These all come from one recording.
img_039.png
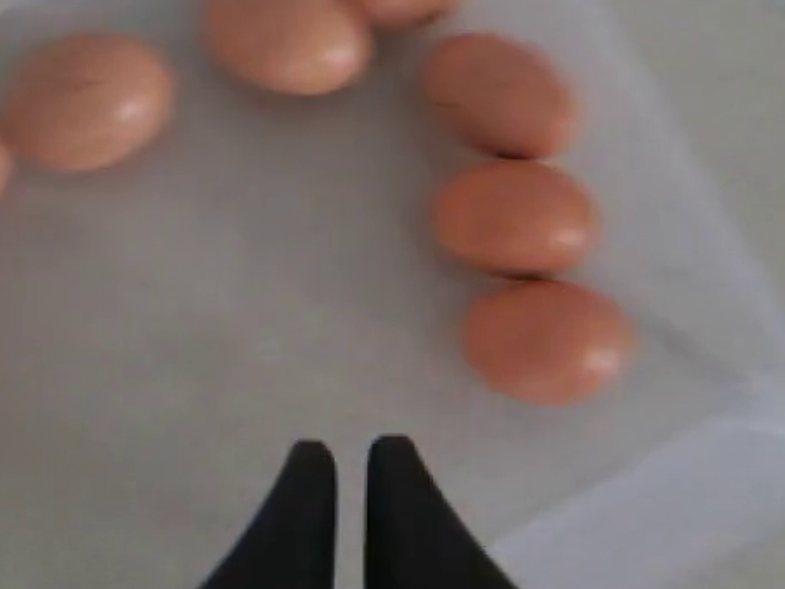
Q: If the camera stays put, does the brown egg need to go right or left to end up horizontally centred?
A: right
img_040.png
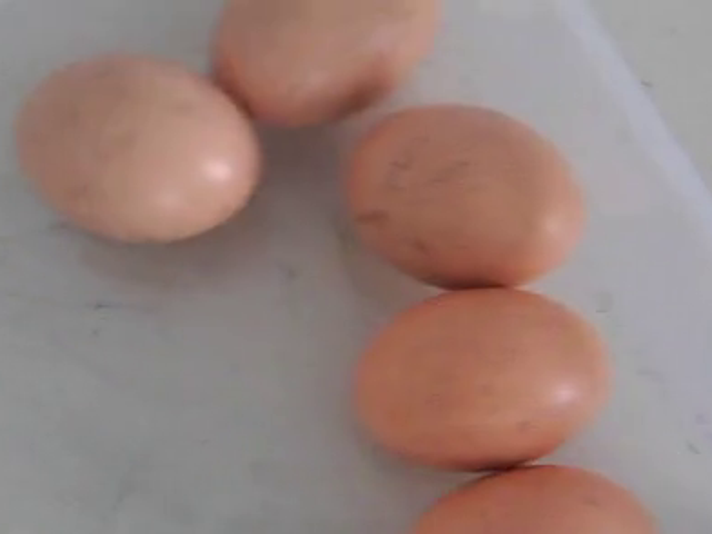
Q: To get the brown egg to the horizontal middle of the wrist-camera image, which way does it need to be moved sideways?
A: right
